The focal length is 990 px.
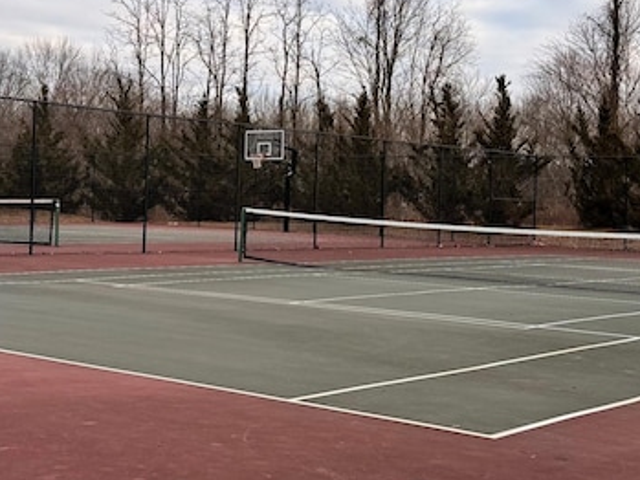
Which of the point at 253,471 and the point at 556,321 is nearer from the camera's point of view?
the point at 253,471

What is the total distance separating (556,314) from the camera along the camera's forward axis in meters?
12.4

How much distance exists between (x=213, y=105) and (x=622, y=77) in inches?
685

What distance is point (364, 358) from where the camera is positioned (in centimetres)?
836

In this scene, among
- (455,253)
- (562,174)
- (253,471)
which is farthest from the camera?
(562,174)

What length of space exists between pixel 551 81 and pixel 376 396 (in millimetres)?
38694

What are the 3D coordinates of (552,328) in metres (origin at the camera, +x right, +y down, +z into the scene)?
(2.49, 0.95, 10.83)

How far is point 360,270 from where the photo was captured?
63.1 ft

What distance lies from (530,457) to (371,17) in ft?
129

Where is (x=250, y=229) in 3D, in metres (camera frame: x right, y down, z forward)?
(-2.38, -0.35, 33.52)

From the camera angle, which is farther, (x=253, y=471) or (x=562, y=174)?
(x=562, y=174)

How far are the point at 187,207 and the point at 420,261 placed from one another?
50.3 ft

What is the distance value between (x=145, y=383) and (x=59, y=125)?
34771 mm

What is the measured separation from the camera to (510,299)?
14.0 meters

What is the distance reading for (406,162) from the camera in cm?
3178

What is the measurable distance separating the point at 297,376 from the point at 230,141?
28285 millimetres

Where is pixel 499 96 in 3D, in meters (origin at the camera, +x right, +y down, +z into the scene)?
(6.23, -5.02, 34.73)

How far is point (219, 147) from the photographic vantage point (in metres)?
35.5

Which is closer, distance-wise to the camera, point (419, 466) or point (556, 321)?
point (419, 466)

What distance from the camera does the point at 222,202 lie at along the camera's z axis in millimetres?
35218

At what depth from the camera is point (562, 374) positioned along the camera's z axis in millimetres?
7875

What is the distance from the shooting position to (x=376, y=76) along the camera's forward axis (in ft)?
140

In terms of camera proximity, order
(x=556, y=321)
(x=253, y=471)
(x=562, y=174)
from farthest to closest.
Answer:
(x=562, y=174) > (x=556, y=321) > (x=253, y=471)
